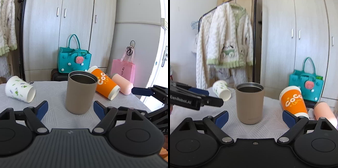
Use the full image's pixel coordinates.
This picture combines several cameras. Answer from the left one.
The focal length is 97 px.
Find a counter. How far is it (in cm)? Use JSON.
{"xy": [54, 116], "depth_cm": 24.0}
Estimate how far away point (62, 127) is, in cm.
21.3
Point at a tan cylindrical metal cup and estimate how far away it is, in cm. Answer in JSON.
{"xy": [80, 93], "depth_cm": 21.8}
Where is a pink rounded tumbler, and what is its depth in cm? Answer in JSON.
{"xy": [122, 84], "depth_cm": 36.4}
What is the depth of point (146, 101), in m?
0.787
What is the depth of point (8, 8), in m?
0.490
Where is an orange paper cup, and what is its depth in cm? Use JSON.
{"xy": [105, 84], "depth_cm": 32.3}
